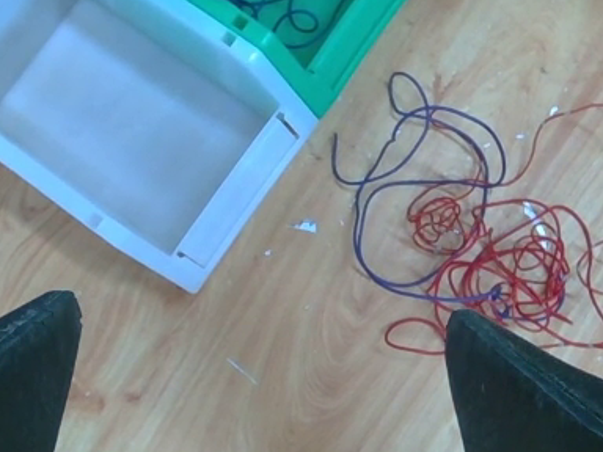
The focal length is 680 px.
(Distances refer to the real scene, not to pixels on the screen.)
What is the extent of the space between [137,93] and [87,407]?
0.191m

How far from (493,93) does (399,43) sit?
0.215 feet

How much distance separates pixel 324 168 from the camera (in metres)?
0.413

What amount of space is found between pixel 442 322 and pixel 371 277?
0.050 m

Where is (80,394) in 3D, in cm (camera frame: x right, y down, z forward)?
(-13.1, 10.0, 39.3)

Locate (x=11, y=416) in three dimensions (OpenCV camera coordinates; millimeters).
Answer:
(-48, 32, 109)

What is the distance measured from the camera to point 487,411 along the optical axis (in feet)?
0.405

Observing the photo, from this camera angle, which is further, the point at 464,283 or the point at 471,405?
the point at 464,283

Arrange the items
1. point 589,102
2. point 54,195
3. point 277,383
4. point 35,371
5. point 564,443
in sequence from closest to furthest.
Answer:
point 564,443, point 35,371, point 54,195, point 277,383, point 589,102

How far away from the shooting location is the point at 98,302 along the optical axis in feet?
1.308

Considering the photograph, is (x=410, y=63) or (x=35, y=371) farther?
(x=410, y=63)

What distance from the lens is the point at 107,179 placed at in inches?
15.90

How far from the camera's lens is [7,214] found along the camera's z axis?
1.317ft

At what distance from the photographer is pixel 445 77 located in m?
0.422

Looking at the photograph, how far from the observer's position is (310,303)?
404 millimetres

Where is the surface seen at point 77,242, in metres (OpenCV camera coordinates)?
(-0.135, 0.010, 0.402)

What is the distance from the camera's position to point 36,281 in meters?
0.398

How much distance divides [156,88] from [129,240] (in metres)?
0.123

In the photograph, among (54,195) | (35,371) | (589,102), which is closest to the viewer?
(35,371)

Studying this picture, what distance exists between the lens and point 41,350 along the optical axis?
12.4 centimetres

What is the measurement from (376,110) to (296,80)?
0.245 ft

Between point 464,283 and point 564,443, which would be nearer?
point 564,443

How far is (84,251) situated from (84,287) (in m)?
0.022
